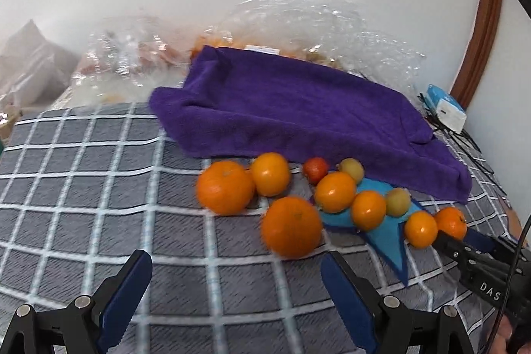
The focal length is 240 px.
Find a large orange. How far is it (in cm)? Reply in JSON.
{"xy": [292, 226], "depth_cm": 13.8}
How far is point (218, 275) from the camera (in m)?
0.138
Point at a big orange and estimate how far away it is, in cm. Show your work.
Position in the image: (271, 173)
Endpoints: (253, 179), (289, 168)
Apparent size = sqrt((289 - 253)^2 + (179 - 168)^2) = 38 px
Actual size ≈ 2.9 cm
Distance = focal length * actual size / apparent size = 240 * 2.9 / 38 = 18.3 cm
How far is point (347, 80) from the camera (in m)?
0.324
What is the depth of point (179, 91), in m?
0.189
